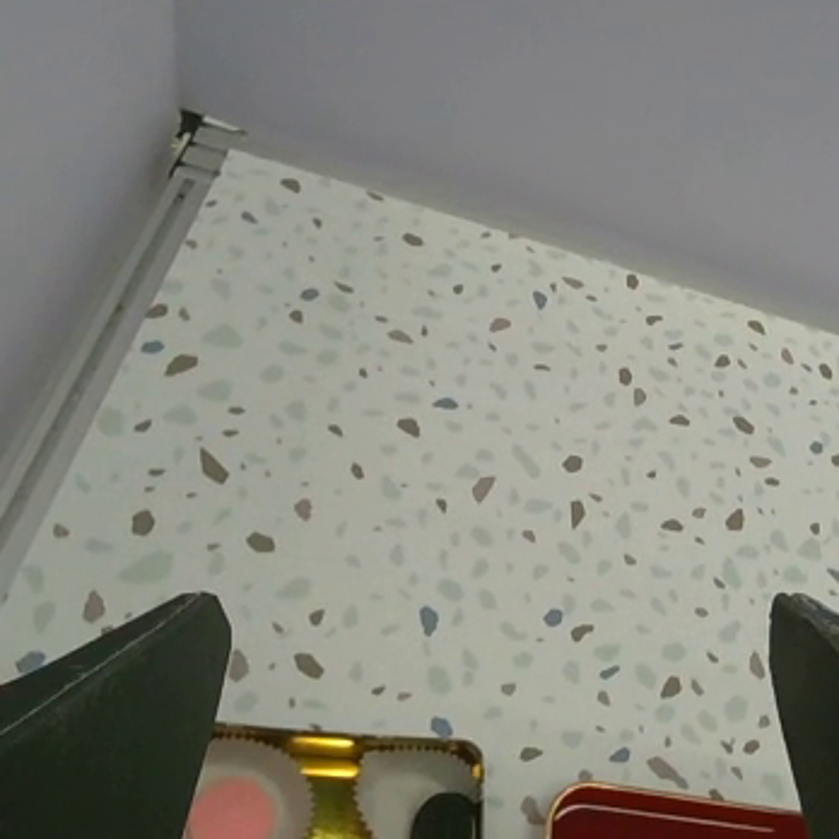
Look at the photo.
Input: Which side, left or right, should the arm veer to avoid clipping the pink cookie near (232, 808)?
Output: Right.
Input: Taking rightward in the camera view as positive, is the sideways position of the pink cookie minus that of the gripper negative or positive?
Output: Negative.
